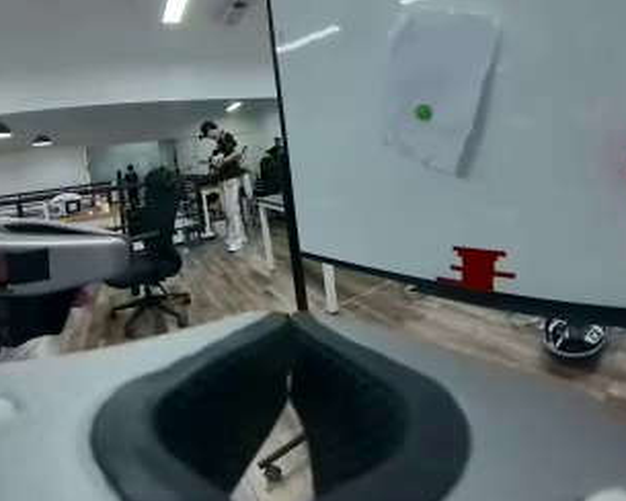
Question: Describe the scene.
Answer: A gripper with dark fingers is in the foreground, facing a large whiteboard with a white sheet attached to it. Behind it is an office-like room with a wood-look floor, a black swivel chair and some desks. A person in a dark top, light trousers and a cap stands in the background.

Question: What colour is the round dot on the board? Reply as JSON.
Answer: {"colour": "green"}

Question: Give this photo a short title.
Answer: Gripper facing a whiteboard in an office

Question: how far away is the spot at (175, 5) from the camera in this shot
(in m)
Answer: 2.21

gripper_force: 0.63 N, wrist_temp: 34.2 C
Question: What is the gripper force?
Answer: 0.63 N

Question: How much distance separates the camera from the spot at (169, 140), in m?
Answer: 4.70

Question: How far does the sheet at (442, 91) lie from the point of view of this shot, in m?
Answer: 0.51

